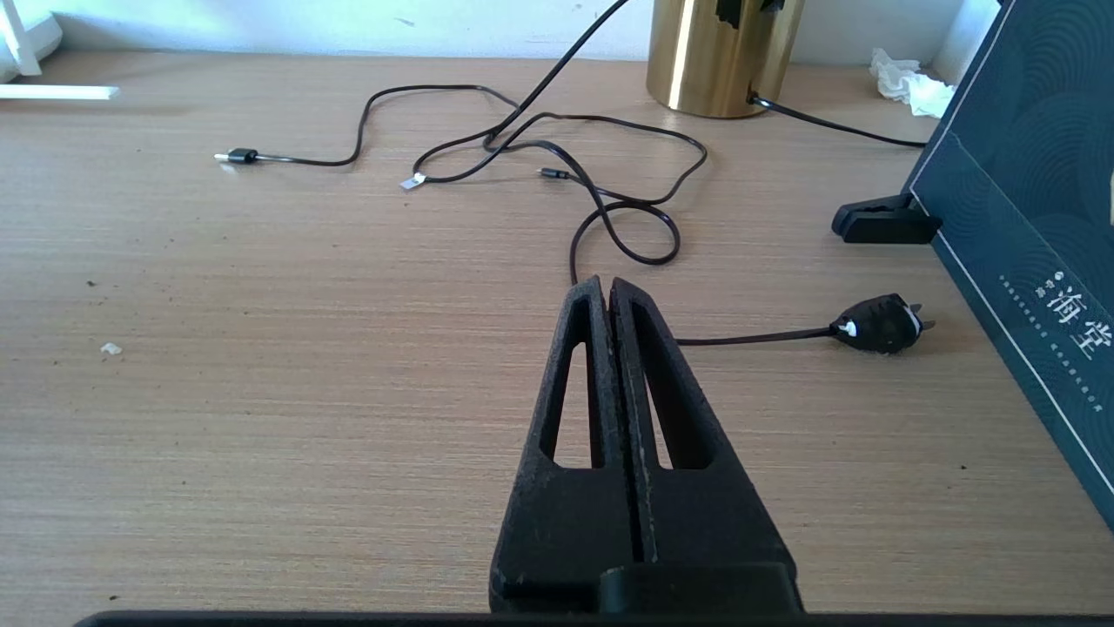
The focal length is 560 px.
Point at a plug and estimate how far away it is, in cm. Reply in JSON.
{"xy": [880, 327], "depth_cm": 31.1}
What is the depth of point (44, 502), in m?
0.252
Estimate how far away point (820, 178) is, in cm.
43.3
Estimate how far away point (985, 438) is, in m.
0.282
